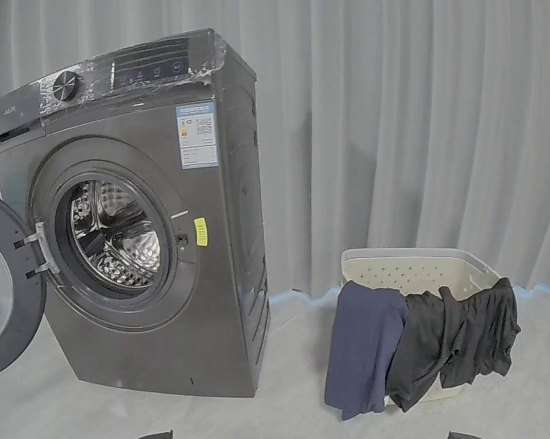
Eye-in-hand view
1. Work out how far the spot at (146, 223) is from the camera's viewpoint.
The spot at (146, 223) has a depth from the camera of 894 millimetres.
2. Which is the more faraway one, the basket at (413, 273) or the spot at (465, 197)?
Out of the basket at (413, 273) and the spot at (465, 197), the one further from the camera is the spot at (465, 197).
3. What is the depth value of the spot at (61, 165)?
From the viewpoint of this photo, the spot at (61, 165) is 574 millimetres away.
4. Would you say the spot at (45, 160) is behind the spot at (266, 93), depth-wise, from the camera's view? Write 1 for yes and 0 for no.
0
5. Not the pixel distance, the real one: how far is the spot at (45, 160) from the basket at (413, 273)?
The 3D distance between the spot at (45, 160) and the basket at (413, 273) comes to 958 millimetres.
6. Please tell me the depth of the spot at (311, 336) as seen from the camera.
The scene depth at the spot at (311, 336) is 965 millimetres.
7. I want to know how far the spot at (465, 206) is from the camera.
The scene depth at the spot at (465, 206) is 1020 millimetres.
